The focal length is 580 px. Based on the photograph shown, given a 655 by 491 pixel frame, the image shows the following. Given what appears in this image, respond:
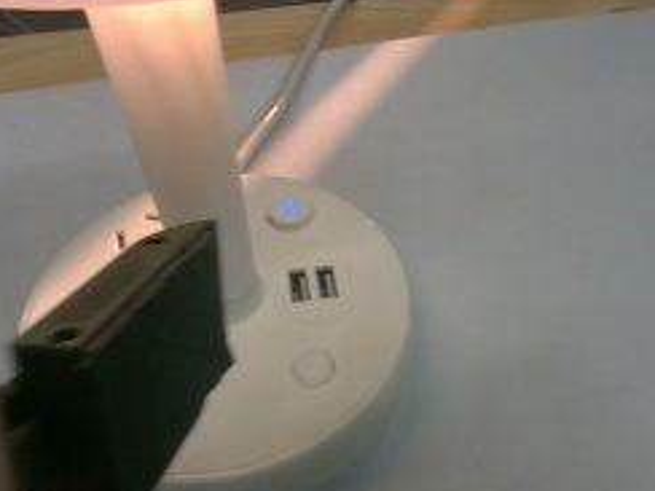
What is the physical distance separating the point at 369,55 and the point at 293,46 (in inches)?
1.85

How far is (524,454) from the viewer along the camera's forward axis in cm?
17.9

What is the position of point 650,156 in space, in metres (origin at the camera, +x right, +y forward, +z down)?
(0.164, 0.274, -0.045)

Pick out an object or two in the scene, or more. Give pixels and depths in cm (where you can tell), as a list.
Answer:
- plain round button (315, 368): 16.9 cm
- blue light (291, 213): 20.7 cm
- white cord (291, 81)
- slim white stem (175, 111): 12.4 cm

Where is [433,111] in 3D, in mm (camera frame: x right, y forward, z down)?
(56, 298, -70)

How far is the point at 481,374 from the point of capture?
0.198 meters

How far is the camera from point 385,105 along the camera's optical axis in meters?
0.302

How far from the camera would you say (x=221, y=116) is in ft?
0.429

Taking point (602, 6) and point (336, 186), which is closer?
point (336, 186)

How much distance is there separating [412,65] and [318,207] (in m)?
0.156

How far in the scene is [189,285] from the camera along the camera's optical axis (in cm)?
8.9

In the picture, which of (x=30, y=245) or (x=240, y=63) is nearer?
(x=30, y=245)

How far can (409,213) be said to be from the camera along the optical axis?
249 mm

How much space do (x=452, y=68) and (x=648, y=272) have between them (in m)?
0.163

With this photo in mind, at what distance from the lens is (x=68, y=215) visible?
0.822ft

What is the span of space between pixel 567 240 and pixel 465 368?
0.265ft

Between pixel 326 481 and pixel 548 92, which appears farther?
pixel 548 92

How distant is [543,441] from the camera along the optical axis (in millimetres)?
181
